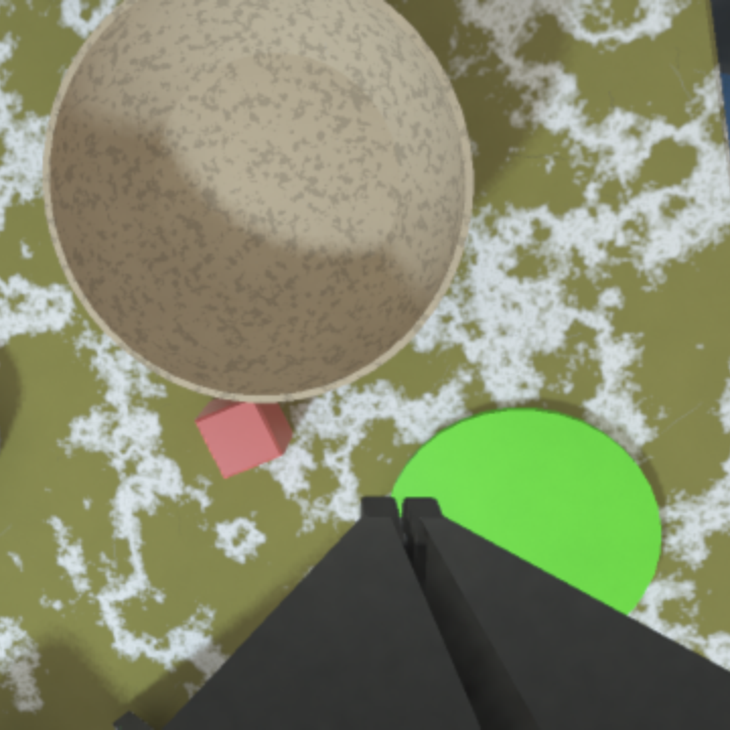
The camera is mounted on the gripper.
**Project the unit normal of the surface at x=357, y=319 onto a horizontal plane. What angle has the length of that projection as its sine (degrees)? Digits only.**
57

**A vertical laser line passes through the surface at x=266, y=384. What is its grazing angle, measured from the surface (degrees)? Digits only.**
12

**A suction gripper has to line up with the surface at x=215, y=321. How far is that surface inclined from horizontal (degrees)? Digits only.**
54

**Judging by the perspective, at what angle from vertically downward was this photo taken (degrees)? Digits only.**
16

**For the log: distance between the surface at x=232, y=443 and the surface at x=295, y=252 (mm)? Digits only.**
68

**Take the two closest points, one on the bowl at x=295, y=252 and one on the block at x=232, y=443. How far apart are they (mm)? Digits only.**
12

